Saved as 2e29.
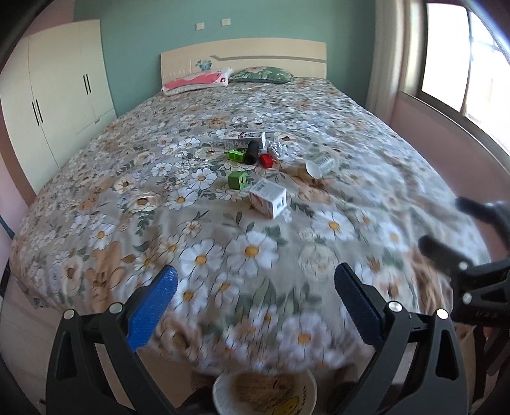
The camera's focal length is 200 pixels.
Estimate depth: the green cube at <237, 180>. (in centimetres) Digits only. 41.1
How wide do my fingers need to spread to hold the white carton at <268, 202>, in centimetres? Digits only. 7.5
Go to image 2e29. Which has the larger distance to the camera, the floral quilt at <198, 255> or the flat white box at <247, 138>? flat white box
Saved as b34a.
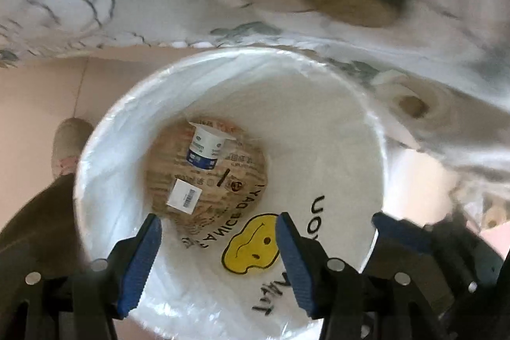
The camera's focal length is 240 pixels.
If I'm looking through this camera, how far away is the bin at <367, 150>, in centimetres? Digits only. 18.7
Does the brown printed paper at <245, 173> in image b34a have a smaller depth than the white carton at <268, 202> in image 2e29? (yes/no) no
